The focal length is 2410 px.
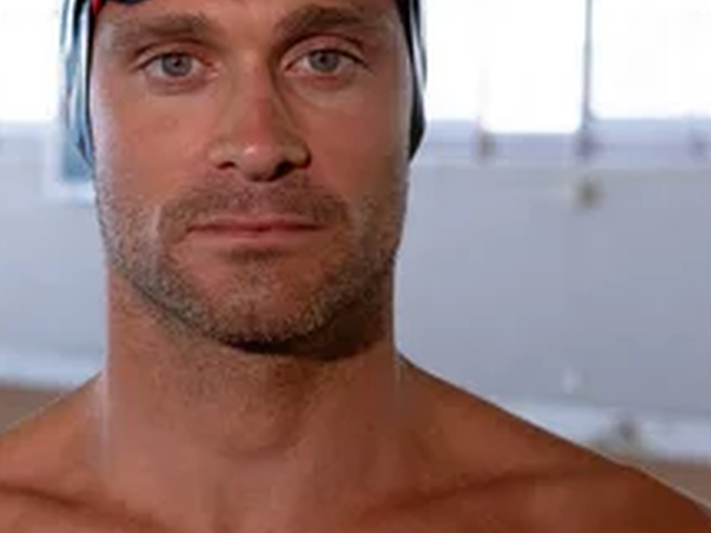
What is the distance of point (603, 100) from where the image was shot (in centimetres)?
1520

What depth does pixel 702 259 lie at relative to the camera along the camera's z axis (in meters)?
14.4

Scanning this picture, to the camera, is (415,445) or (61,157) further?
(61,157)

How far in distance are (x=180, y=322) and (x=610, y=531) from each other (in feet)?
1.04

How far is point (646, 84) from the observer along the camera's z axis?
14.9 metres

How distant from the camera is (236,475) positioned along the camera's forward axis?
1.60 meters

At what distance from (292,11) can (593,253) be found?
13662 millimetres

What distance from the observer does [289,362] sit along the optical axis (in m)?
1.56

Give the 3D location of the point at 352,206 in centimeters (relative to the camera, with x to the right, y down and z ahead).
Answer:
(0, -4, 146)

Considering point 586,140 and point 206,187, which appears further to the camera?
point 586,140

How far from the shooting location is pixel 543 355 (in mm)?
15312

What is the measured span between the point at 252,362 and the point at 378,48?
220mm

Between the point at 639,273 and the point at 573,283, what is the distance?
55 cm

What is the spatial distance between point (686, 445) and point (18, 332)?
646 centimetres

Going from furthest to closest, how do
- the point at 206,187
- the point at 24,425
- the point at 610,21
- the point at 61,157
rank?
the point at 61,157
the point at 610,21
the point at 24,425
the point at 206,187

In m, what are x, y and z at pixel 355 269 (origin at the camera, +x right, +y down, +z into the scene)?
(0.00, 0.00, 1.47)

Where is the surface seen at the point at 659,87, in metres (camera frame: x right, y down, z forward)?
(1.86, -1.09, 14.87)

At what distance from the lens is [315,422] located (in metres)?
1.60

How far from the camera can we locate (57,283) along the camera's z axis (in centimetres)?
1859

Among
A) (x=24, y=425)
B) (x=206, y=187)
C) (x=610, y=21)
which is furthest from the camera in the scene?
(x=610, y=21)

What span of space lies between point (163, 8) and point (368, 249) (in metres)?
0.19

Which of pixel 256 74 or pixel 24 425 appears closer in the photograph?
pixel 256 74

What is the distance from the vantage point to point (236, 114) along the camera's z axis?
4.70 ft
